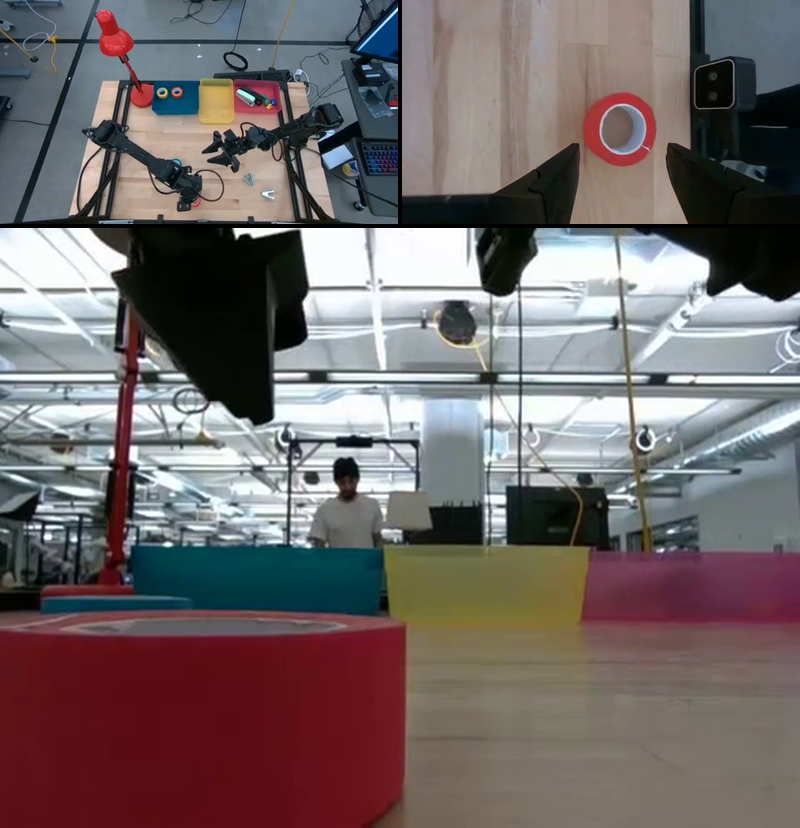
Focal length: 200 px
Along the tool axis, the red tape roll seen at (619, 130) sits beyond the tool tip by eight centimetres.
